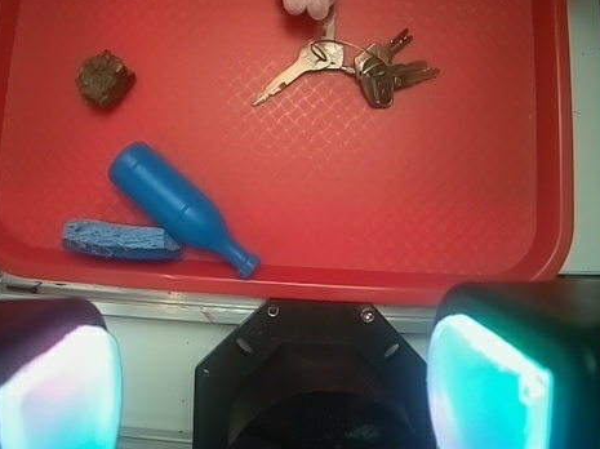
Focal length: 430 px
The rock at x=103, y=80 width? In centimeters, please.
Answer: 3.5
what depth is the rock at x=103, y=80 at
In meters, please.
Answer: 0.280
